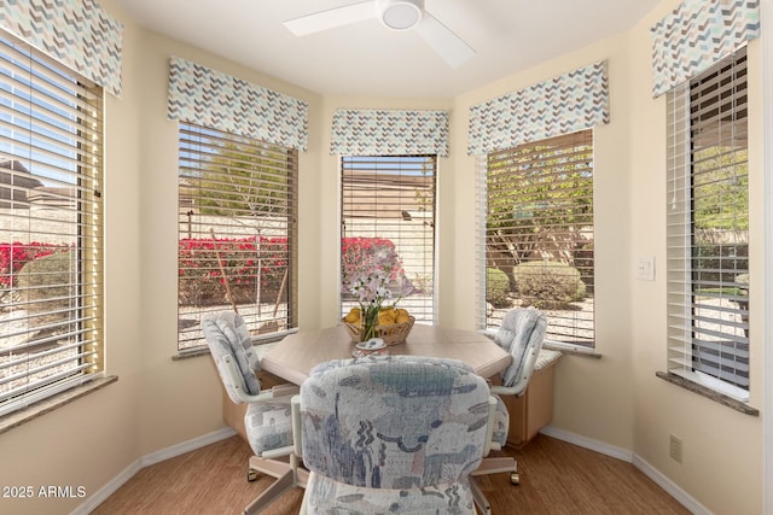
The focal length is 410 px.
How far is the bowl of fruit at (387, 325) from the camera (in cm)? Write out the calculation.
Edge pixels: (342, 320), (415, 320)
Real span ≈ 37.7 cm
Span in the image = 415 - 342 = 73 px
Distance from the camera = focal length × real span / span in the image = 410 × 37.7 / 73 = 211.7 cm
